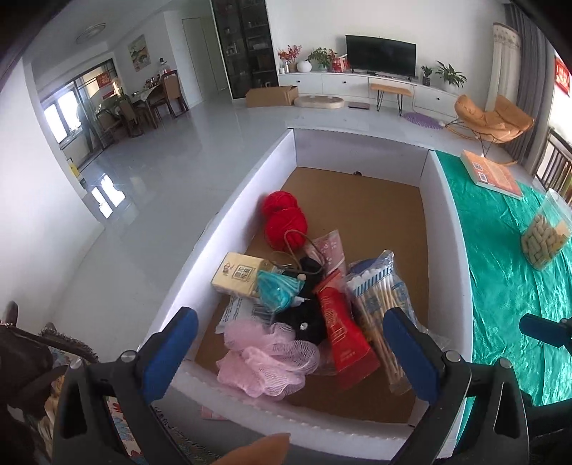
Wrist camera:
Q: What's the distance to the spot at pixel column 448, row 292 from the camera position? Answer in cm. Roughly is fine. Leave out the unit.
A: 23
Q: Can you see whether the white box at column 250, row 179 or the point at column 240, row 273 is farther from the camera?
A: white box
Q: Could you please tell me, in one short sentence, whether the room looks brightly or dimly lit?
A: The room looks brightly lit.
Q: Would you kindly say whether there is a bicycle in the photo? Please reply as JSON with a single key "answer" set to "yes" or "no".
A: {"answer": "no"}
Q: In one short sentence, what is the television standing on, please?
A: The television is standing on a long white cabinet.
